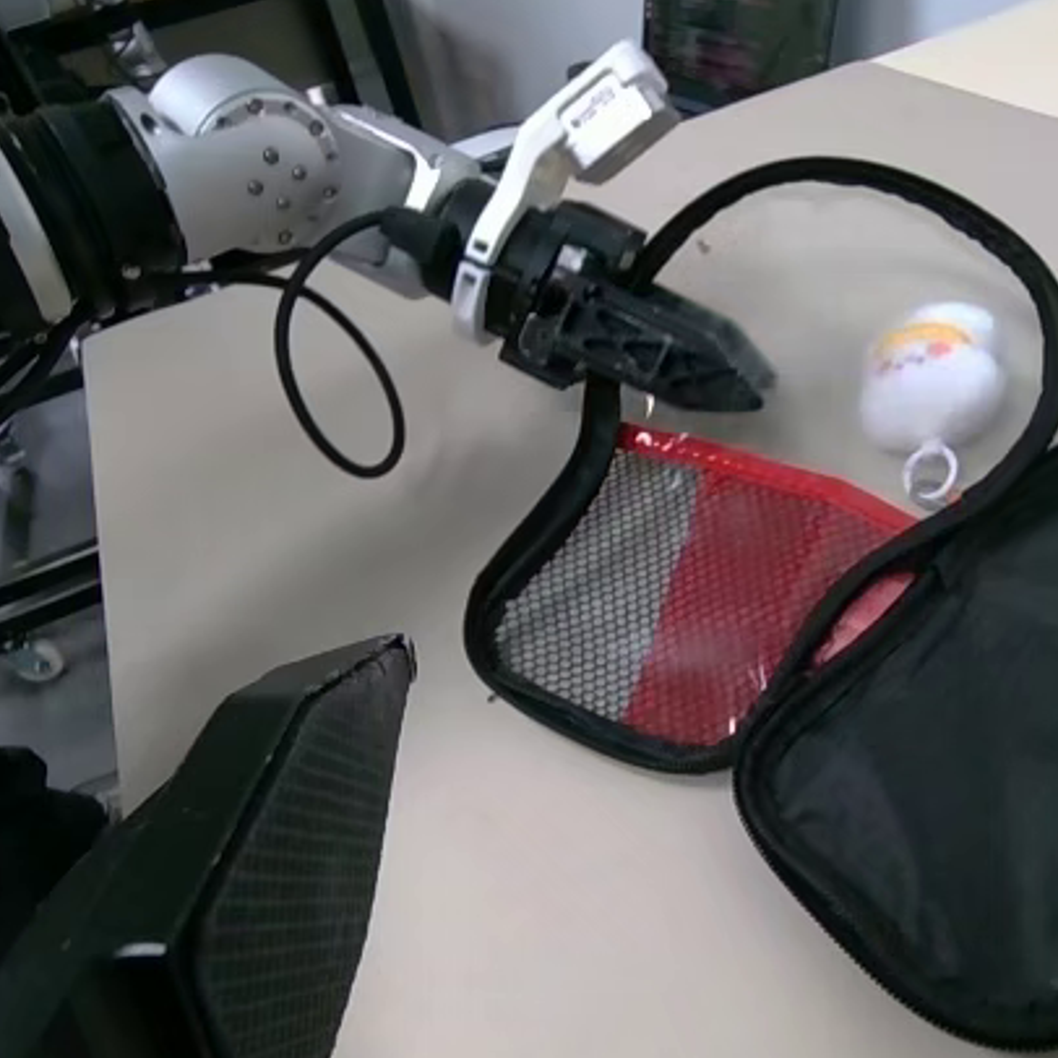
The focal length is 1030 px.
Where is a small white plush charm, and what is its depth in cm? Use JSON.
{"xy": [934, 384], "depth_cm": 39.1}
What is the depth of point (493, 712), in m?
0.34
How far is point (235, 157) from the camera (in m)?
0.35
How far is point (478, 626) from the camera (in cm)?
36.3
